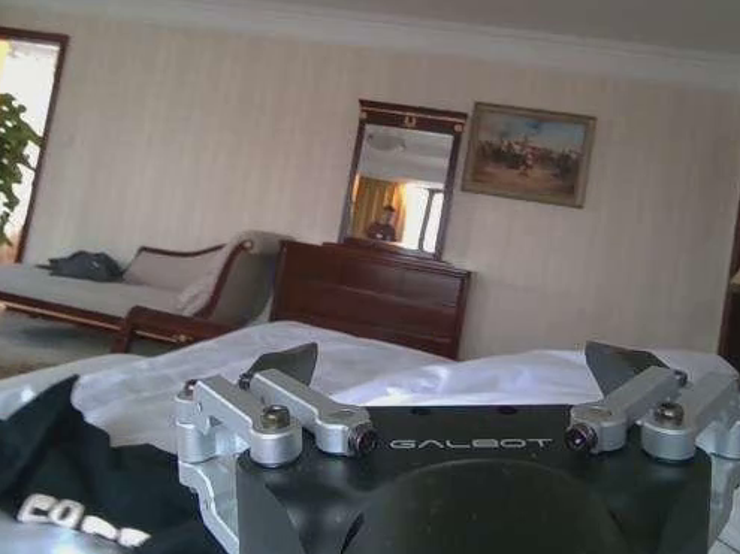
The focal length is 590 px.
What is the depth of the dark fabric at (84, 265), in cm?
358.0
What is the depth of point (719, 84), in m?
3.58
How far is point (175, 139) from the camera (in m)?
3.99
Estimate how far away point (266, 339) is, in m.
1.62
